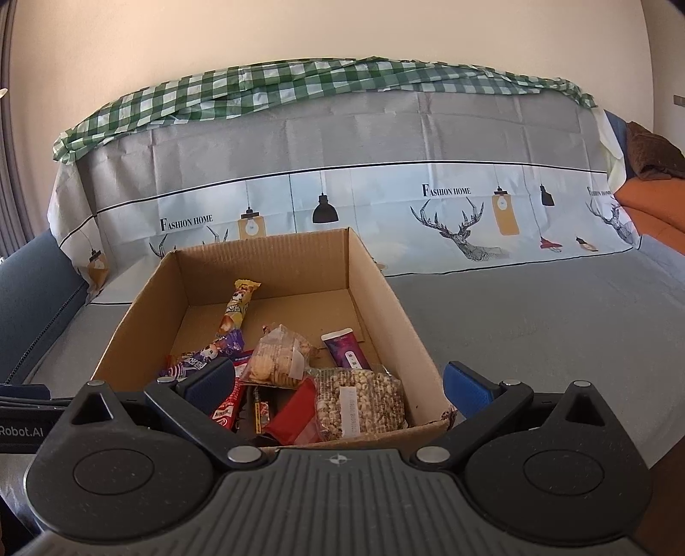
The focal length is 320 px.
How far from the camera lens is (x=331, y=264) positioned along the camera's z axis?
0.49 m

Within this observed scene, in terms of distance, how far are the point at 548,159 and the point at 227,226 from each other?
2.935 feet

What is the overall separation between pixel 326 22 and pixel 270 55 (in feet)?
0.60

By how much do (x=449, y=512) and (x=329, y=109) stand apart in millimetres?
751

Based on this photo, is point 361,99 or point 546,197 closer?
point 361,99

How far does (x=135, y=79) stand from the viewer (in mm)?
620

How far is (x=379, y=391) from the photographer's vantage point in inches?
11.00

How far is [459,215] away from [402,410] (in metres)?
0.59

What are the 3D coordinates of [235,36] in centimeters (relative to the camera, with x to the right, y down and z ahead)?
(-27.6, -66.8, 62.3)

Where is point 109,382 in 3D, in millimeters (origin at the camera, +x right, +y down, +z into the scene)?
(-218, 92, 237)

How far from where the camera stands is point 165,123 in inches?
22.69

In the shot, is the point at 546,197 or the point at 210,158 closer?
the point at 210,158

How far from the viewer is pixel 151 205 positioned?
634mm

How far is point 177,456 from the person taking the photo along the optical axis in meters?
0.05

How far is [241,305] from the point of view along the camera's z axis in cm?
43.5

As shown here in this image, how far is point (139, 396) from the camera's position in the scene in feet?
0.26

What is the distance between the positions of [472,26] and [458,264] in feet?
2.49

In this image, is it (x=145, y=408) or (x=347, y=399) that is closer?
(x=145, y=408)

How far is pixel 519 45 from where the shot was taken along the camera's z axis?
686 millimetres

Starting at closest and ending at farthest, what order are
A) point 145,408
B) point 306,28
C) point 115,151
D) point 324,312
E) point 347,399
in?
point 145,408
point 347,399
point 324,312
point 115,151
point 306,28

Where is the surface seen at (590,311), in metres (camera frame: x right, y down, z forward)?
(0.452, 0.045, 0.443)

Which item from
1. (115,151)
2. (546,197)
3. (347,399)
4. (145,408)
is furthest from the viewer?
(546,197)

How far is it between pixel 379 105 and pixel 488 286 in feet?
1.55
